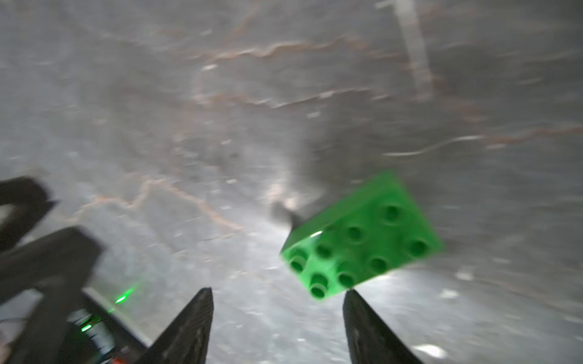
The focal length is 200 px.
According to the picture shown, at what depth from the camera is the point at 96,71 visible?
13.3 centimetres

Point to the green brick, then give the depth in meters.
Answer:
(363, 239), 0.086 meters

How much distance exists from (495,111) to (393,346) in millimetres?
85

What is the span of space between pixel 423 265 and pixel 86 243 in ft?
0.491

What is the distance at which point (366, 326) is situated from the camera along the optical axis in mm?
71

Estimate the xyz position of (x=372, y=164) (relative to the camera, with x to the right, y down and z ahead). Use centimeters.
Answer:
(4.2, -0.8, 9.5)

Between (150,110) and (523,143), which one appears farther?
(150,110)

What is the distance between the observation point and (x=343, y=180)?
4.02 inches

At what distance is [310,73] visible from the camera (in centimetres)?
9.2

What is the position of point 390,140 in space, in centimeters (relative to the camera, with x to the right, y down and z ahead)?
(4.8, -1.7, 9.0)

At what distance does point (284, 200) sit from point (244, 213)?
29 mm

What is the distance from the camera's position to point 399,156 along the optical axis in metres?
0.090

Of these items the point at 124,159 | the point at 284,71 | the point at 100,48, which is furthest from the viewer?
the point at 124,159

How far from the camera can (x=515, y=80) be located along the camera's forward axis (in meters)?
0.071

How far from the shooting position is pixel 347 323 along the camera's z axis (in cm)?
9.0

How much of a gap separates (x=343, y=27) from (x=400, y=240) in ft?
0.274

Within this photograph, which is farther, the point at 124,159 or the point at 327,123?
the point at 124,159

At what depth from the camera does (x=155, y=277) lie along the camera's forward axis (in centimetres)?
18.5
